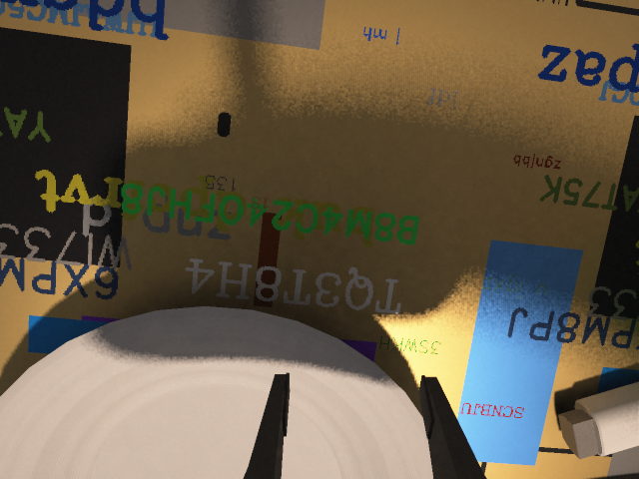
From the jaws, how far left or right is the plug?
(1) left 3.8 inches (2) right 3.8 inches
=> (2)
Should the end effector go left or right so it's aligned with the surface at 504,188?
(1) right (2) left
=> (1)
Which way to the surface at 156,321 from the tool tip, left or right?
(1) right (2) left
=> (2)
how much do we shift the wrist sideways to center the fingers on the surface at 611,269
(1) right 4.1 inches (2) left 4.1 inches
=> (1)
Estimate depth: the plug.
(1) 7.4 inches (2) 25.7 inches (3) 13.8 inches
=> (1)
